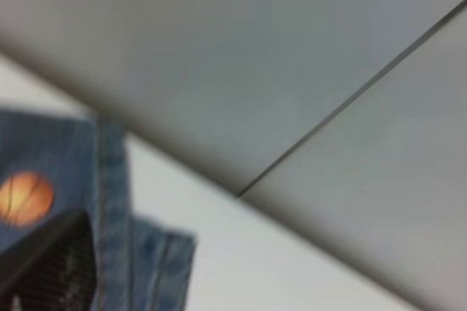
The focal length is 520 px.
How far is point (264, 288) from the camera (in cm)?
34.8
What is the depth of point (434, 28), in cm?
22.0
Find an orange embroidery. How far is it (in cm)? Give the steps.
Position in the image: (25, 196)
Endpoints: (27, 172), (27, 225)
Span in pixels = 225 - 172 = 53 px
Actual span ≈ 3.1 cm
Distance from the camera = focal length * actual span / span in pixels = 520 * 3.1 / 53 = 30.4 cm
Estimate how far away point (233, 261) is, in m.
0.346
